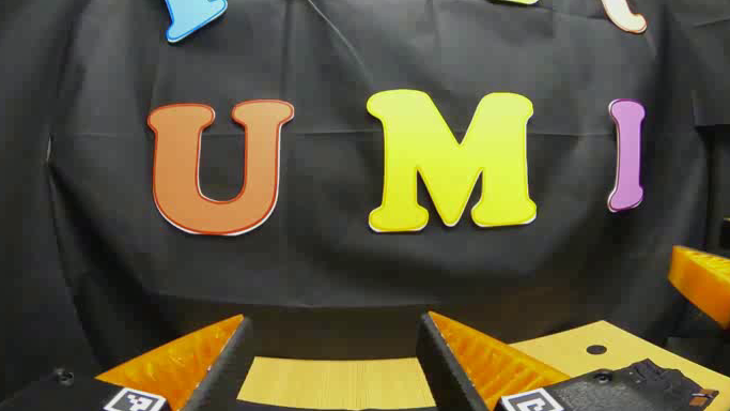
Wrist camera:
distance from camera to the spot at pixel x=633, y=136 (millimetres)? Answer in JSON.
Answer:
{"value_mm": 622}
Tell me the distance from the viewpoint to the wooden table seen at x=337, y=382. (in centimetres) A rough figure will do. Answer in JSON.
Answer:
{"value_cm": 58}
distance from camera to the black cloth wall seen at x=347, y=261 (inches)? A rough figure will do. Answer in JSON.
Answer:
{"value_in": 26}
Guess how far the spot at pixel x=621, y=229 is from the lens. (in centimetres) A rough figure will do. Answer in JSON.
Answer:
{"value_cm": 69}
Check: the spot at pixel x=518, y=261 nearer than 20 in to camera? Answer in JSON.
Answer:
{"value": false}
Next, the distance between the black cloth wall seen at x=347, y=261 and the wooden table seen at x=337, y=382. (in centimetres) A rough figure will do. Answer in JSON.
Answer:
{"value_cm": 28}
